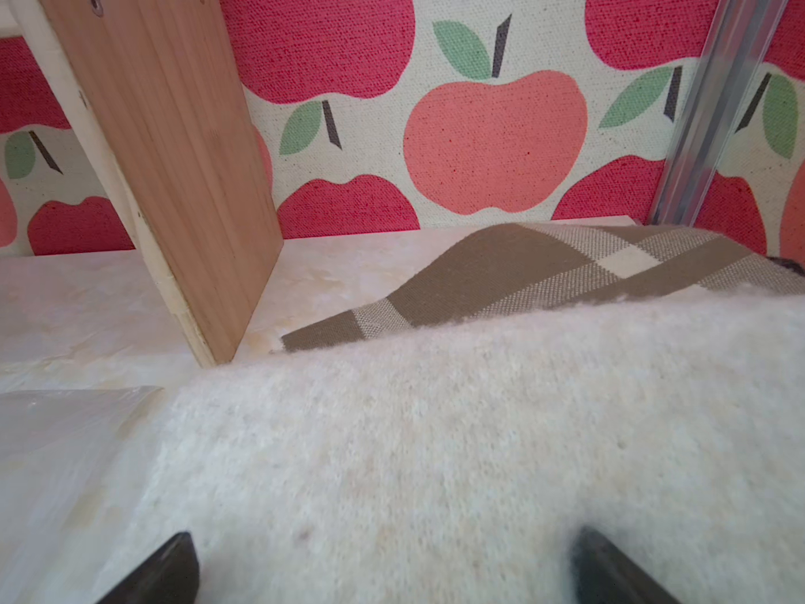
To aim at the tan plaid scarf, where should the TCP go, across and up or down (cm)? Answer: 9.3 centimetres to the right, then 1.0 centimetres up
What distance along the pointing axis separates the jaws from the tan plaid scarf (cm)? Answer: 19.3 centimetres
